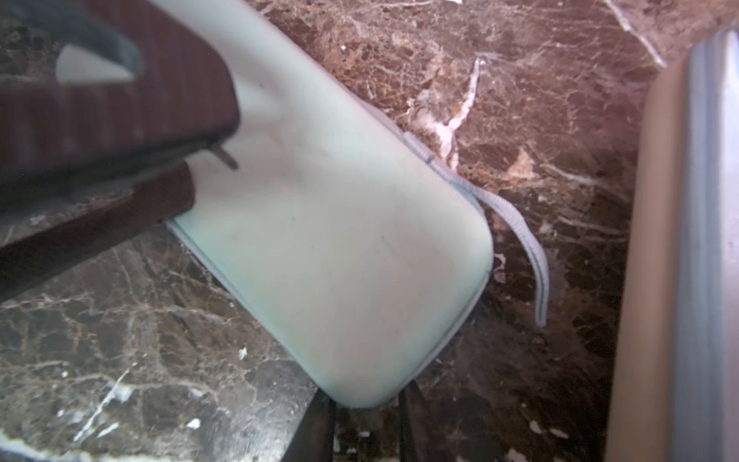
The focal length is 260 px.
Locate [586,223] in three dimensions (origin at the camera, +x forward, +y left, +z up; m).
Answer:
(0.125, -0.102, 0.003)

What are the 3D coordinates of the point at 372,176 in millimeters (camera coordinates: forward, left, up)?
(81, -1, 15)

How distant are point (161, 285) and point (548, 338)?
0.174 meters

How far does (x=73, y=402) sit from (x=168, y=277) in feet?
0.194

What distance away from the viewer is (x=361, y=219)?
78 mm

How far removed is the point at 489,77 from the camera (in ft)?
0.473

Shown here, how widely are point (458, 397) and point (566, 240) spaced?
0.082 metres

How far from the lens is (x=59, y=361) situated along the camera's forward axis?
11.3cm

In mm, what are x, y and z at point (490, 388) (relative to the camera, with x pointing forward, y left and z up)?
(110, -50, -61)

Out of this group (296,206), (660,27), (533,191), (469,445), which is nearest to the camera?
(296,206)

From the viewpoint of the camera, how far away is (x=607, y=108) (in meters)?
0.140

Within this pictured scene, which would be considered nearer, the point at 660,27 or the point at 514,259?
the point at 514,259

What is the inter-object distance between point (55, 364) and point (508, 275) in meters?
0.204

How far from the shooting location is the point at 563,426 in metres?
0.106

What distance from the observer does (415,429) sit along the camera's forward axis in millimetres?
74

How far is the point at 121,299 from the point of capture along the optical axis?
119 mm

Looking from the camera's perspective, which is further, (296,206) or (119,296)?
(119,296)

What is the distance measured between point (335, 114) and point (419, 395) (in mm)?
90

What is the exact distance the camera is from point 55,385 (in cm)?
11.0

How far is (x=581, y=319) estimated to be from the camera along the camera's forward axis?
0.379 ft

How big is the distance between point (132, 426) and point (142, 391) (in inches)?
0.49

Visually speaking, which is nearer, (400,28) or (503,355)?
(503,355)

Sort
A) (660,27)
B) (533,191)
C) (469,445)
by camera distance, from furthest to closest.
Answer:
1. (660,27)
2. (533,191)
3. (469,445)
